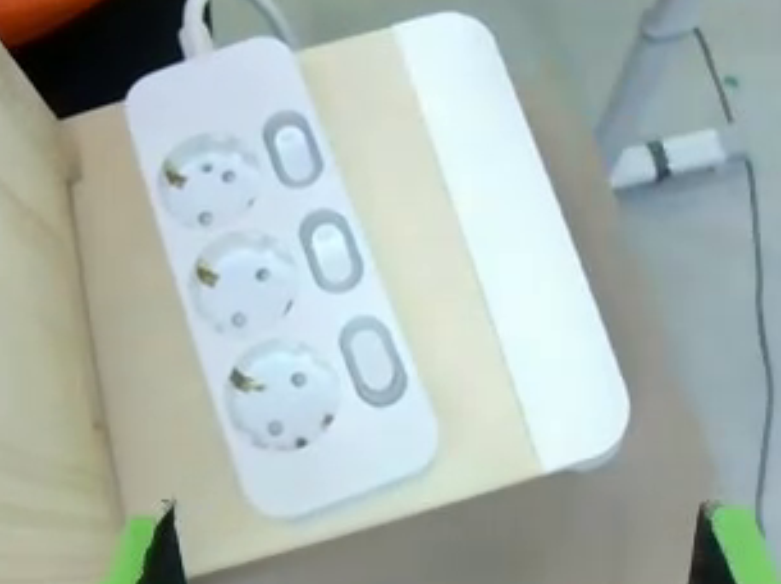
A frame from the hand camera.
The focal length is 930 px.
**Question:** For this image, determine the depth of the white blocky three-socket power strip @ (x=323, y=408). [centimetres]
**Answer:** ~30.4cm

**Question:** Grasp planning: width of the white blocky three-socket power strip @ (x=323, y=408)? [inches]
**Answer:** ~2.7in

